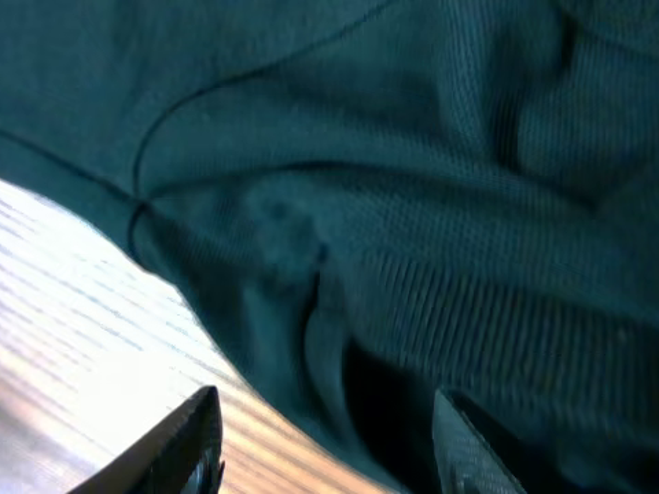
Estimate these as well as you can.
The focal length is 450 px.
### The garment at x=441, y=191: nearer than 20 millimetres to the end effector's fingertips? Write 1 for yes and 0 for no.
0

